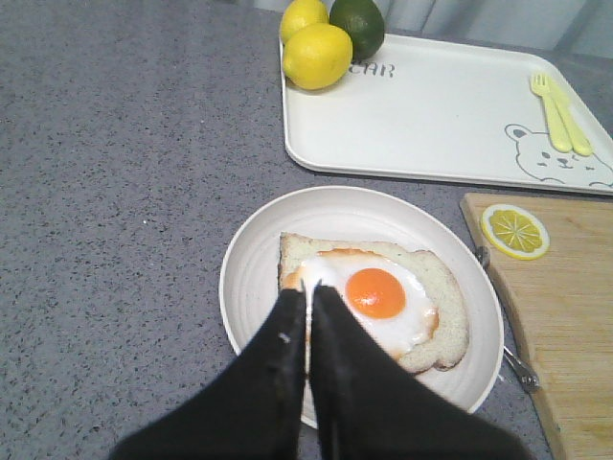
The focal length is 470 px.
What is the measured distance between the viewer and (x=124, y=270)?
336 millimetres

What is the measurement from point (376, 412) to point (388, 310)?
0.262 metres

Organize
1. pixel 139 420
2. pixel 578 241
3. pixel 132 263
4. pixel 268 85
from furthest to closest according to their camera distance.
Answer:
pixel 268 85
pixel 578 241
pixel 132 263
pixel 139 420

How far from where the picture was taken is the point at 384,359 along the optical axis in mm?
82

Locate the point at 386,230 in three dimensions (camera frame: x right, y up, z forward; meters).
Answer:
(0.067, -0.018, 0.394)

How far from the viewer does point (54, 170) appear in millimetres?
386

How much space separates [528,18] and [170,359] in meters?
0.702

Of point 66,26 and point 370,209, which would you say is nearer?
point 370,209

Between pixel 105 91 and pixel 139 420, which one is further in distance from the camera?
pixel 105 91

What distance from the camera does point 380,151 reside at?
473 mm

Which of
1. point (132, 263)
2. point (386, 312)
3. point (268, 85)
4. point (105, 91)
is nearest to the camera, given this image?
point (386, 312)

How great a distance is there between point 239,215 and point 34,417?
0.193 m

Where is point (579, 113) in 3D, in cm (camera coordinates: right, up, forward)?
(33.6, 11.7, 58.3)

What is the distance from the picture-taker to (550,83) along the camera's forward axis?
0.621m

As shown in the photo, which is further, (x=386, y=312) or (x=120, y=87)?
(x=120, y=87)

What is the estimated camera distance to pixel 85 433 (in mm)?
263

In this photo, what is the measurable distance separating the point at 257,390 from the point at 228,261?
0.837ft

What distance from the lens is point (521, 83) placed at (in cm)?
61.7

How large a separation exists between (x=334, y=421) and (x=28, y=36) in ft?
1.849

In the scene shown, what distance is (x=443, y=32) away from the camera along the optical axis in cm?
70.7

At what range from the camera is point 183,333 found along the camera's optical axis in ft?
1.025

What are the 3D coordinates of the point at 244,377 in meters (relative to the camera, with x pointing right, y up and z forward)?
(-0.010, -0.027, 0.077)

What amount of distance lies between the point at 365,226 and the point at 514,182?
0.572 ft
